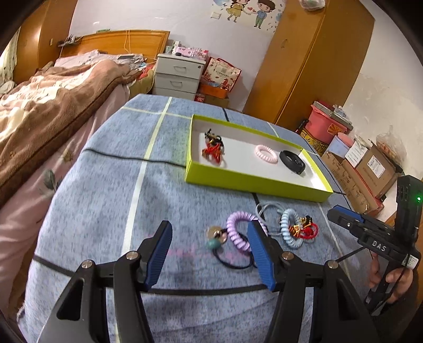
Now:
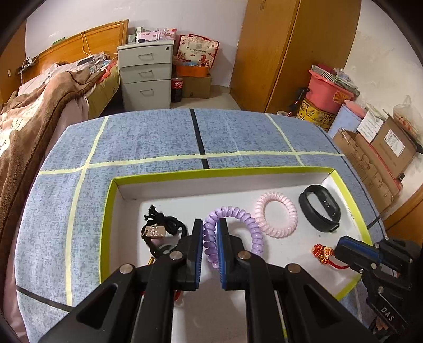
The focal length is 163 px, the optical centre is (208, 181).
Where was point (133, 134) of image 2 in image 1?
[191, 109]
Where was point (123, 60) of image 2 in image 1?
[160, 67]
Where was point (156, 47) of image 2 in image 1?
[190, 63]
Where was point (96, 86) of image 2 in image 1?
[135, 81]
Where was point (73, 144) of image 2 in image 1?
[150, 103]
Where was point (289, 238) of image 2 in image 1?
[273, 165]
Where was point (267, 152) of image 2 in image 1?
hidden
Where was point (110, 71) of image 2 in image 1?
[147, 73]
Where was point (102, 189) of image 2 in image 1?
[177, 123]
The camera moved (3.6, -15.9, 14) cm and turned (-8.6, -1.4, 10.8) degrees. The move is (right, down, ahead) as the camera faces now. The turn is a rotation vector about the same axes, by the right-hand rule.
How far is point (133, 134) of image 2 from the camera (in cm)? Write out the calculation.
In image 1: (191, 109)
Lens distortion: too large to triangulate
Estimated depth ≈ 21.4 cm
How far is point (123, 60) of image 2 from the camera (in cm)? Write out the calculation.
In image 1: (160, 67)
Lens distortion: too large to triangulate
Estimated depth ≈ 76.3 cm
